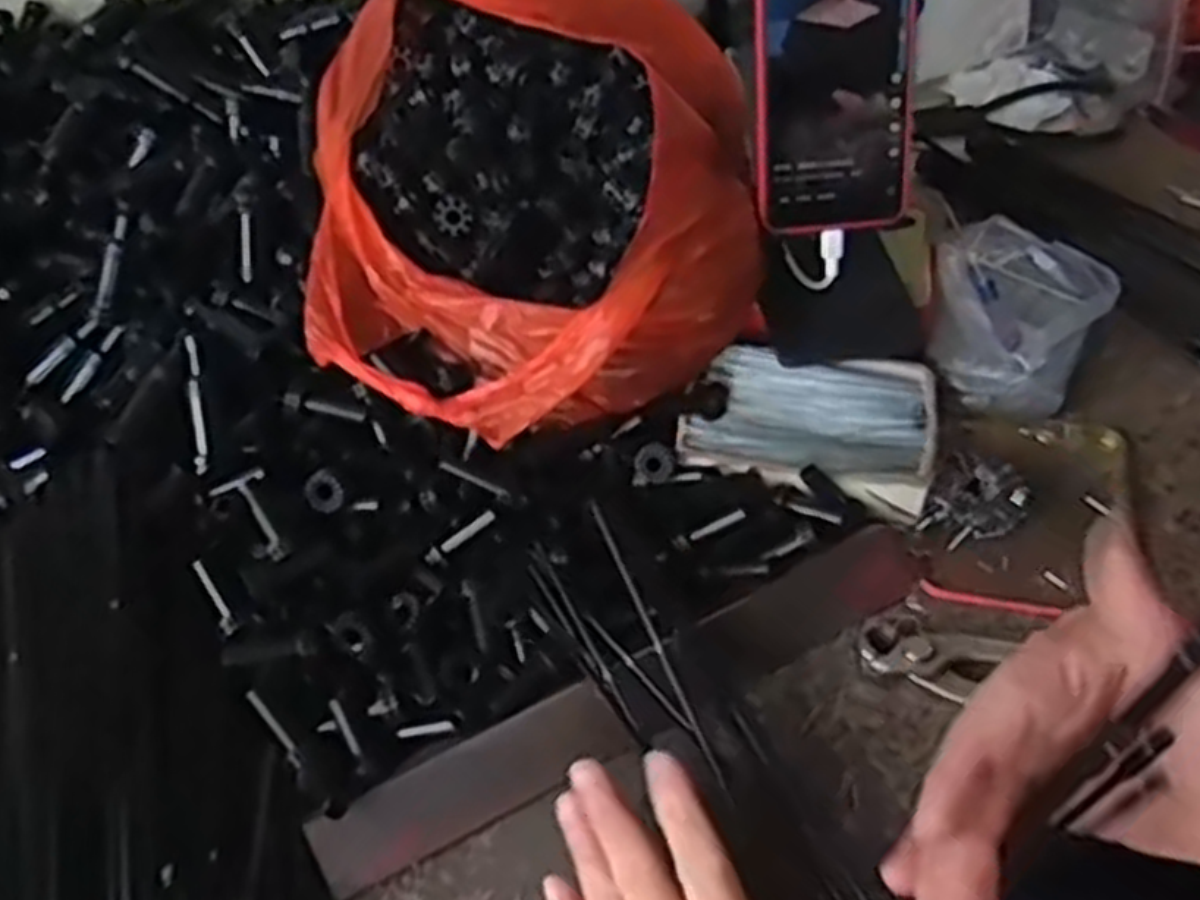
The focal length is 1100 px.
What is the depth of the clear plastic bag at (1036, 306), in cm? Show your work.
Edges: (1044, 239), (967, 408)
Actual size ≈ 10.4 cm
Apparent size = √((1044 - 967)² + (408 - 239)²) = 186 px
Distance = focal length · actual size / apparent size = 1100 · 10.4 / 186 = 61.5 cm
